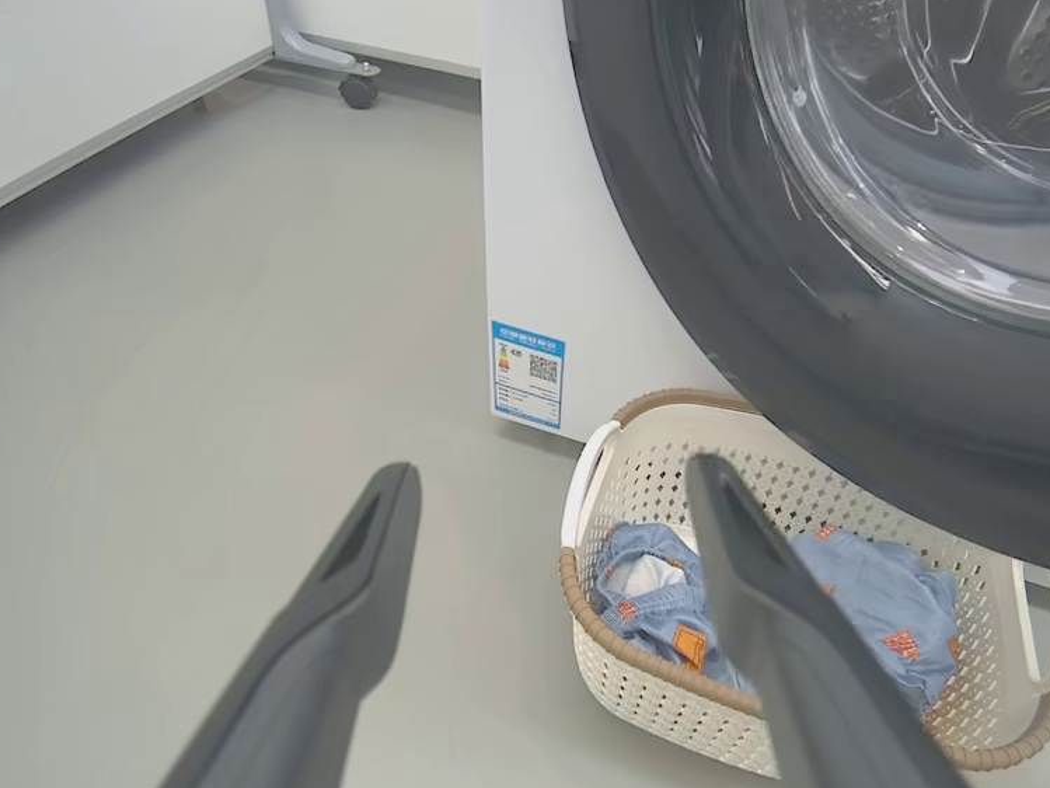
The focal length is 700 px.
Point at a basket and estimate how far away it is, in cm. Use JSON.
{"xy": [996, 714], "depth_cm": 37.9}
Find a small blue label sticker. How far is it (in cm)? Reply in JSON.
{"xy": [529, 354], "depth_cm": 57.1}
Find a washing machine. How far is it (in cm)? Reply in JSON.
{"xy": [959, 129], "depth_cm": 38.2}
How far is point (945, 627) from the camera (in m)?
0.414
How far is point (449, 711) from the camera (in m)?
0.463
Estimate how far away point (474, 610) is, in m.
0.518
